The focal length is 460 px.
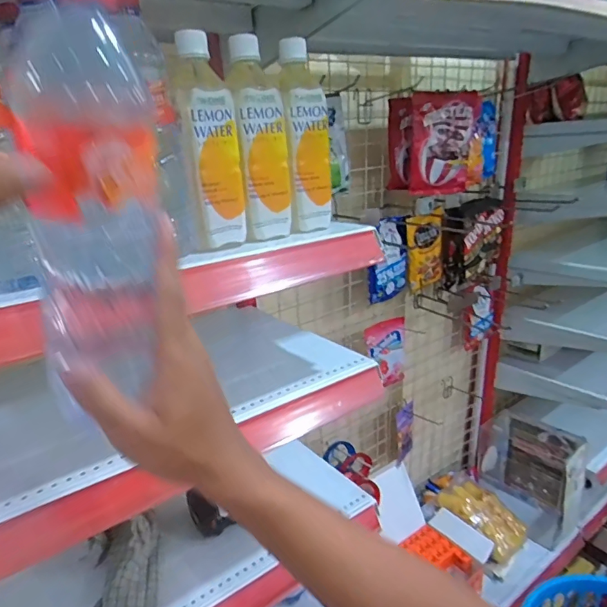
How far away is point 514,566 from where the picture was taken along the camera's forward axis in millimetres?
1311

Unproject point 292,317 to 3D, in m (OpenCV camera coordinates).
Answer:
(-0.026, 0.033, 1.062)

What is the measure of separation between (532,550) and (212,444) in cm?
144.4

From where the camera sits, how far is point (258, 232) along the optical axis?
519mm

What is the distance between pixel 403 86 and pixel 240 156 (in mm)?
732

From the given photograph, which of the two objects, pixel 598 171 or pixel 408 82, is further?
pixel 598 171

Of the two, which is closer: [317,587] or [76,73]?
[76,73]

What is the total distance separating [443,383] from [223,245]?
3.677 ft

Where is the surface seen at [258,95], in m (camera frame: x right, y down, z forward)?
(-0.046, -0.210, 0.482)

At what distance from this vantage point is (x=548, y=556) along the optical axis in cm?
131.3

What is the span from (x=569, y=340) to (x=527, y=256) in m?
0.268

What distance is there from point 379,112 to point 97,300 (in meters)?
0.916

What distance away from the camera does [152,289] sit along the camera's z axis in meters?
0.257

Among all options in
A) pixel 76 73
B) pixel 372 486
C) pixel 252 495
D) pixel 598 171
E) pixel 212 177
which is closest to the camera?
pixel 76 73

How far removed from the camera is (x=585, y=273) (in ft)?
4.028

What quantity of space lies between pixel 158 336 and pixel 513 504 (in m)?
1.592

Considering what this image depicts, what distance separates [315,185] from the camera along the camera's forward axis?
1.796ft

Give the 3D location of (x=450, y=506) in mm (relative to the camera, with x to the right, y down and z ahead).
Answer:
(429, 595, 1336)

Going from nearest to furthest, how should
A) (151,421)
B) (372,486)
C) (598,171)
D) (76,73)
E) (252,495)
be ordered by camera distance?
1. (76,73)
2. (151,421)
3. (252,495)
4. (372,486)
5. (598,171)

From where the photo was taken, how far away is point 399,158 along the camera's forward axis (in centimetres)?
105.4

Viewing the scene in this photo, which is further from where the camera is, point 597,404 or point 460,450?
point 460,450

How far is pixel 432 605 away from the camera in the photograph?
0.308m

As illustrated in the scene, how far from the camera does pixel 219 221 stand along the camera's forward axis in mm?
484
